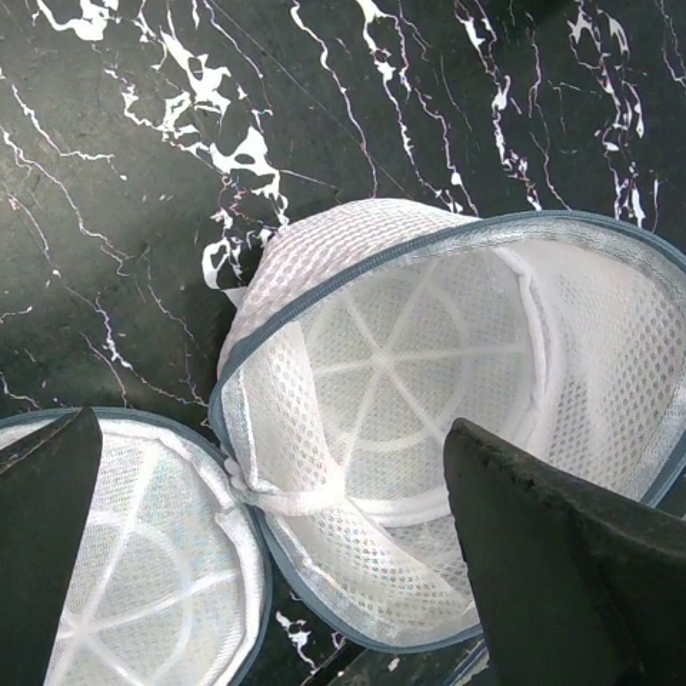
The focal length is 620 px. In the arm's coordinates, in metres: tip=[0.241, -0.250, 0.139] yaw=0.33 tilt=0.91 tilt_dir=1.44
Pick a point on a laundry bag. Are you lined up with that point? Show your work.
Laundry bag: at (529, 322)
Going straight down, the gripper lands at: (124, 370)
Offset right in the picture ≈ 0.185 m
Offset up in the picture ≈ 0.018 m
Picture right, in the arm's axes = (cos(yaw), sin(yaw)) = (cos(0.33), sin(0.33)) = (0.946, 0.324)
Picture up, in the arm's axes = (-sin(yaw), cos(yaw)) = (-0.324, 0.946)
Move = offset right × picture right + offset up × picture up = 0.185 × (0.946, 0.324) + 0.018 × (-0.324, 0.946) = (0.169, 0.077) m
New position = tip + move = (0.241, -0.250) + (0.169, 0.077) = (0.410, -0.173) m
Length of the move = √(0.169² + 0.077²) = 0.186 m
Lined up (within 0.02 m)? 0.186 ≥ 0.02, so no
